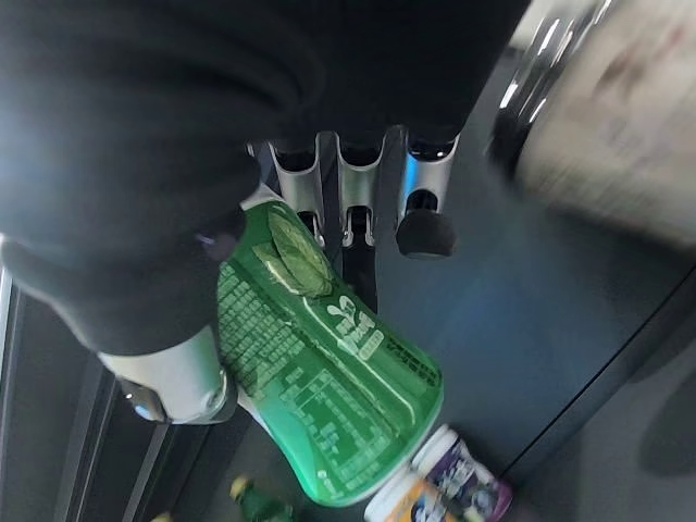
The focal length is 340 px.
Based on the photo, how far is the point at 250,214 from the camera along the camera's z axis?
0.12m

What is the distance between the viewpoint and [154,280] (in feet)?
0.21

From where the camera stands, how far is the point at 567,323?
1.079ft

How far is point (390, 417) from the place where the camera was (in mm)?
109

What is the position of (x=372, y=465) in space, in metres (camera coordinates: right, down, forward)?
(0.013, 0.057, 0.106)

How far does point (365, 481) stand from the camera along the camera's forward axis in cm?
10.6

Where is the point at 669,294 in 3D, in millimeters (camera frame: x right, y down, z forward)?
(282, 12, 283)

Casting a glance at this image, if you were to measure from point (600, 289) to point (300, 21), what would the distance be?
364mm

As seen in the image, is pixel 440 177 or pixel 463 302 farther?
pixel 463 302

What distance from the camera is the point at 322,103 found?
69 millimetres

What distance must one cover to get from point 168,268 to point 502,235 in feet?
1.19

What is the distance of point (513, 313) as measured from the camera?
35.7cm

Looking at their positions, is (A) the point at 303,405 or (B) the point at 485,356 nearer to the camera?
(A) the point at 303,405

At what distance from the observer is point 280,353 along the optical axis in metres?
0.11

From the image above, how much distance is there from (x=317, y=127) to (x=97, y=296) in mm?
56

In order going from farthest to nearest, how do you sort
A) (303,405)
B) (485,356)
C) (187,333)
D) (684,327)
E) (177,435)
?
(177,435) → (485,356) → (684,327) → (303,405) → (187,333)

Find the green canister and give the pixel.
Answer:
(325, 381)

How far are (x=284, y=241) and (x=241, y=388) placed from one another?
1.96 inches
